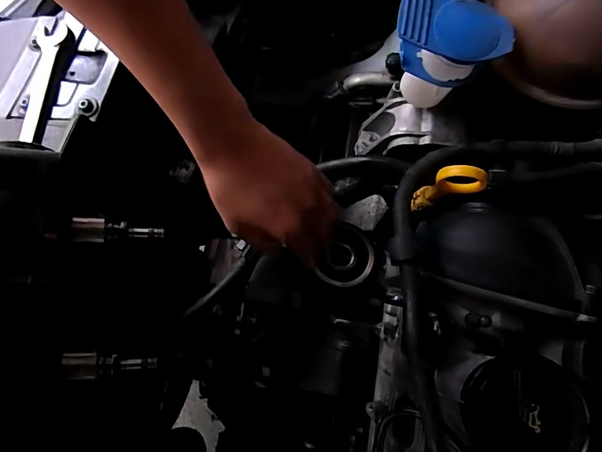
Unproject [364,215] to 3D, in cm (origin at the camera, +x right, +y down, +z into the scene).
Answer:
(8.2, -1.4, 53.8)

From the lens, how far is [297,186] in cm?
31.9

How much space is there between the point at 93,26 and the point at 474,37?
0.952 ft

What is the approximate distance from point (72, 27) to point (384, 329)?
1.518ft

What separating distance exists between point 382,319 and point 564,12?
0.342 meters

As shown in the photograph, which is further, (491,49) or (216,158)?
(491,49)

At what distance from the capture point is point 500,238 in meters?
0.340

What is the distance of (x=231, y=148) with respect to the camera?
296 millimetres

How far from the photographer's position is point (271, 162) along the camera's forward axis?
1.026 feet

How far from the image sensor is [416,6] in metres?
0.348

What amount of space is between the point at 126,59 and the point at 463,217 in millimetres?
290

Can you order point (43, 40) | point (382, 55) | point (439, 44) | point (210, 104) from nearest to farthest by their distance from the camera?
point (210, 104) < point (439, 44) < point (43, 40) < point (382, 55)

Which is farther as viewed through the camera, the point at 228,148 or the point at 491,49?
the point at 491,49

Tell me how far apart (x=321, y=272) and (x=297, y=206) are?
0.181 m

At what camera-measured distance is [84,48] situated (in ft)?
1.302

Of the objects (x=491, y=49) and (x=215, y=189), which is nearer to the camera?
(x=215, y=189)

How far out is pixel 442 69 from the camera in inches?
14.72

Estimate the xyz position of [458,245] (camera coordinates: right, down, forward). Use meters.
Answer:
(0.131, 0.016, 0.351)

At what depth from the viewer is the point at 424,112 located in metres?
0.443

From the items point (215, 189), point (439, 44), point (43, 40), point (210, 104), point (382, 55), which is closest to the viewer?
point (210, 104)

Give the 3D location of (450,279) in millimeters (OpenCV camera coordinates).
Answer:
(122, 44, 342)

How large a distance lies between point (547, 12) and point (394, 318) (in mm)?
332

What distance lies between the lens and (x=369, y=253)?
486mm
